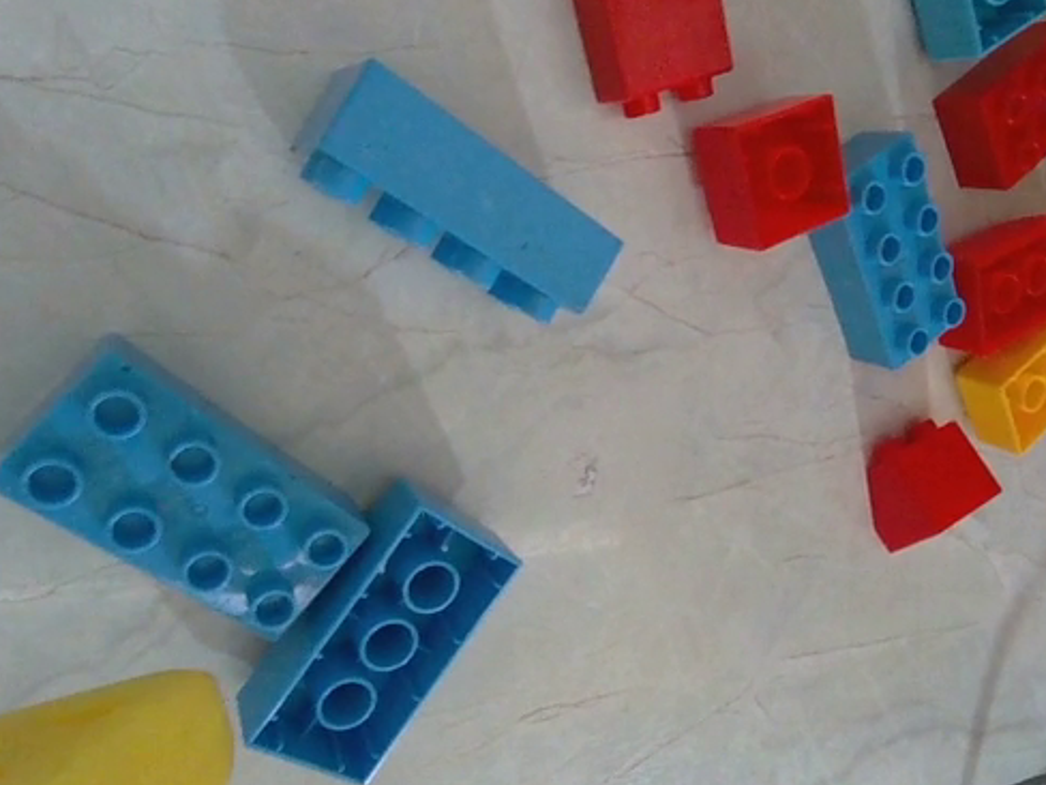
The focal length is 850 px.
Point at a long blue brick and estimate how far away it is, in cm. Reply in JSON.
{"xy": [457, 189], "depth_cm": 16.4}
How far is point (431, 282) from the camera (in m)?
0.20
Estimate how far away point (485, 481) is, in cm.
21.8
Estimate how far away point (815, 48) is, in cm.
23.5
